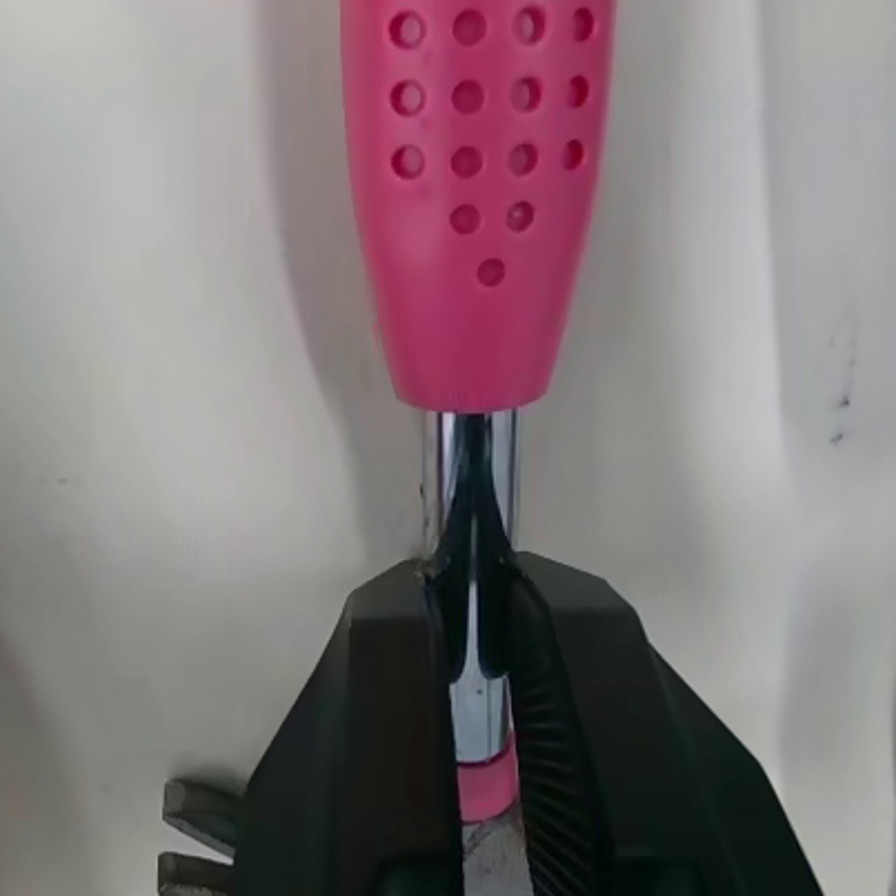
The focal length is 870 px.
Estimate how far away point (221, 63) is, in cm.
7.5
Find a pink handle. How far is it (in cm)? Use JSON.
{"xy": [474, 65], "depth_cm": 6.6}
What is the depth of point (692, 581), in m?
0.103
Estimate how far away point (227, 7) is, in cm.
7.4
